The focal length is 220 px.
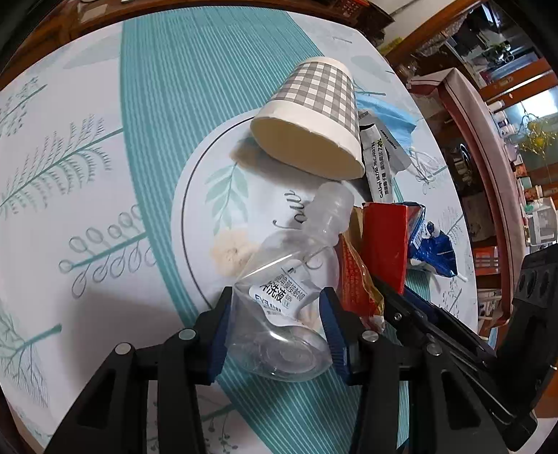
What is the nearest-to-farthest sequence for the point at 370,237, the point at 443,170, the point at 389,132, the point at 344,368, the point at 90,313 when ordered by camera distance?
the point at 344,368
the point at 90,313
the point at 370,237
the point at 389,132
the point at 443,170

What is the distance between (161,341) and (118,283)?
0.044m

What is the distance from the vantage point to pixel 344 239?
6.09 inches

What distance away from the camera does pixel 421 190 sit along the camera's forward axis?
9.04 inches

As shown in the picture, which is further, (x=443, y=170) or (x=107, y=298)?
(x=443, y=170)

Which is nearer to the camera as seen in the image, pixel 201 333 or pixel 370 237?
pixel 201 333

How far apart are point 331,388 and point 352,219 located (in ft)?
0.447

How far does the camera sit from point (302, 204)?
0.159 metres

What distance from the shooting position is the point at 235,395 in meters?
0.115

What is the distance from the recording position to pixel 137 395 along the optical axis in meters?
0.048

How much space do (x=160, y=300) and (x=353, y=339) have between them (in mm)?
105

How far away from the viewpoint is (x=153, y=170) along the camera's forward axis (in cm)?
12.3

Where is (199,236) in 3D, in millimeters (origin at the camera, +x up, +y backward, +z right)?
(-5, -128, -48)

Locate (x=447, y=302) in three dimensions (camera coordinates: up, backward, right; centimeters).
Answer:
(-9.8, -22.4, 22.8)

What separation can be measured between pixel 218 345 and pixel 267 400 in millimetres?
88

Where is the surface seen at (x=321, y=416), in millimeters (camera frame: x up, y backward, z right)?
(-157, -134, 36)

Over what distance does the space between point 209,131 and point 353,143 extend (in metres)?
0.098

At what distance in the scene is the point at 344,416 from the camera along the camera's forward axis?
141mm

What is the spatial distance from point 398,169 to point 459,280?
0.678 ft

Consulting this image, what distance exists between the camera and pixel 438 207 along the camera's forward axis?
0.243 m

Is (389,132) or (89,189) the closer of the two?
(89,189)

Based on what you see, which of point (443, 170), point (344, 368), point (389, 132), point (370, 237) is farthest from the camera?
point (443, 170)

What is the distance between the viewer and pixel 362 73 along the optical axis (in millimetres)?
237
